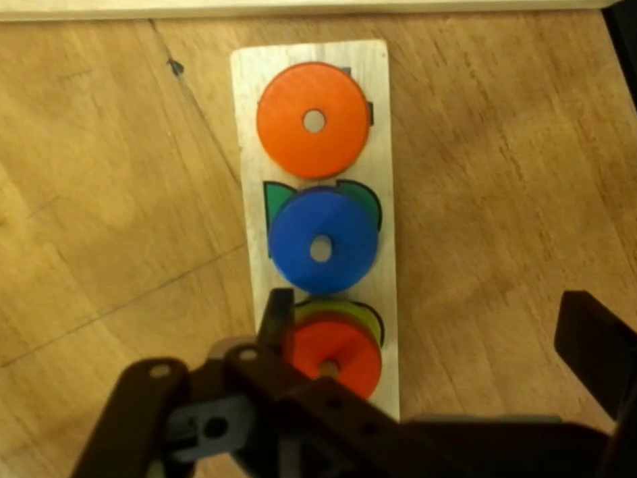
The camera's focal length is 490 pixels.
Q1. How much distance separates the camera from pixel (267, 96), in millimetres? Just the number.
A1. 159

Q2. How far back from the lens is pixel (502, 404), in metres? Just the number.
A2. 0.205

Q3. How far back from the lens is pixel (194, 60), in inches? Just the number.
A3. 7.0

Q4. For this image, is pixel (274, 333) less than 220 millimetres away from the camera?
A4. Yep

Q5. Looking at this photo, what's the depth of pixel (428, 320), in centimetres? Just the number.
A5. 19.7

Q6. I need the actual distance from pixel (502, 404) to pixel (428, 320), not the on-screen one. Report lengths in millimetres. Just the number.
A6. 50

